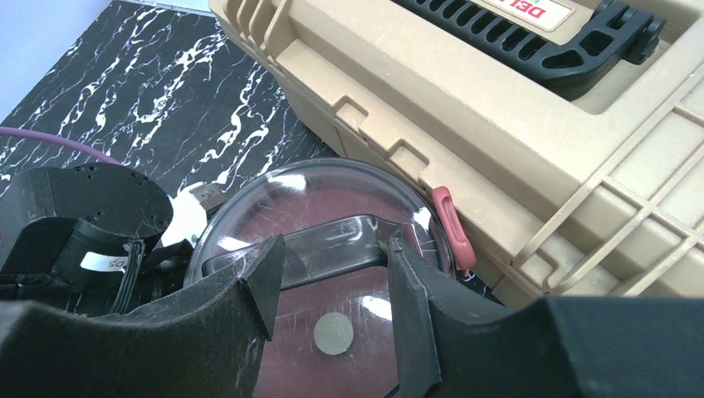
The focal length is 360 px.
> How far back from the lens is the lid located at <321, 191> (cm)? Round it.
20
